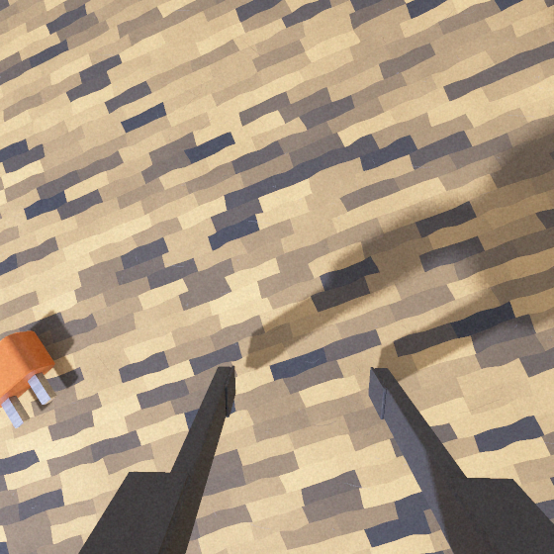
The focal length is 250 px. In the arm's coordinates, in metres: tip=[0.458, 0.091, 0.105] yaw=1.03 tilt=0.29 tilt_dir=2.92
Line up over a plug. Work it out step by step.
Plug: at (22, 372)
Going straight down, the gripper lands at: (302, 374)
Gap right in the image ~ -0.157 m
Gap up in the image ~ 0.000 m
Image right, in the arm's axes = (cos(yaw), sin(yaw)) = (cos(1.03), sin(1.03)) = (0.515, 0.857)
Image up, in the arm's axes = (-sin(yaw), cos(yaw)) = (-0.857, 0.515)
Move = gap right * image right + gap up * image up = -0.157 * (0.515, 0.857) + 0.000 * (-0.857, 0.515) = (-0.081, -0.135) m
New position = tip + move = (0.458, 0.091) + (-0.081, -0.135) = (0.377, -0.044) m
Distance to move = sqrt((-0.081)**2 + (-0.135)**2) = 0.157 m
Lined up already (within 0.02 m)? 0.157 >= 0.02, so no
